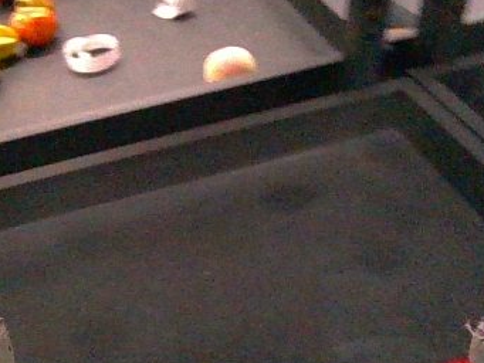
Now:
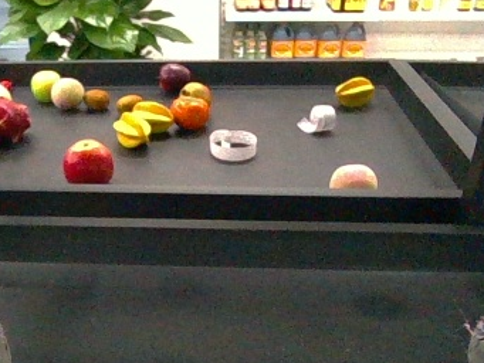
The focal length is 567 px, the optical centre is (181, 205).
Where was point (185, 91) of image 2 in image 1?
[21, 1]
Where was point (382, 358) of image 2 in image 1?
[304, 253]
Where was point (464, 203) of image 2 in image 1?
[347, 67]
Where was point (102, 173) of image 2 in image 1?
out of view
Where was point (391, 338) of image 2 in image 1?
[307, 229]
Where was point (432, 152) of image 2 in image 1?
[297, 12]
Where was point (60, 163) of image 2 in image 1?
out of view
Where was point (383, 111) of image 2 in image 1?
out of view
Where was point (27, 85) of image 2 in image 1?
out of view
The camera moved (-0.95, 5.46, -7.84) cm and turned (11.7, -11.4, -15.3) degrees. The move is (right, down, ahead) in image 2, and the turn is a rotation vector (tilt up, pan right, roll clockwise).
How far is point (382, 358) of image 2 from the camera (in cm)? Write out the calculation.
Same point in image 1: (304, 253)
Lens distortion: small
Without the rotation = (304, 253) rotated by (-11.7, 11.4, 15.3) degrees = (401, 431)
Disparity in y = 431 - 358 = 73 px
Pixels from centre = 431 - 205 = 226 px
Depth = (focal length × move down - pixels from centre × move ahead) / disparity = (567 × 5.46 - 226 × (-7.84)) / 73 = (3095.82 - (-1771.84)) / 73 = 4867.66 / 73 = 66.7 cm
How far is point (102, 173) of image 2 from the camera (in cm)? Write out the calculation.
Same point in image 1: out of view, so can't triangulate
Estimated depth ≈ 103.7 cm
